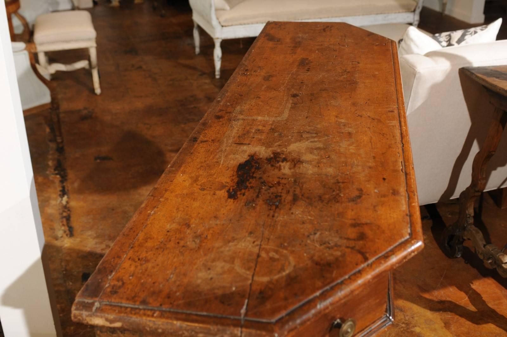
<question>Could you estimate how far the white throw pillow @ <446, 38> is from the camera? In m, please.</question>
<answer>3.667 meters or so.</answer>
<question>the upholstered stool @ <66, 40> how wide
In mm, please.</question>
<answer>Looks like 467 millimeters.</answer>
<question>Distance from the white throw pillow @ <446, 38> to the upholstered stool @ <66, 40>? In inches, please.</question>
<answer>Roughly 99.9 inches in a straight line.</answer>
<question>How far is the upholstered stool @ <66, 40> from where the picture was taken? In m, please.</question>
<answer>Somewhere near 4.857 meters.</answer>
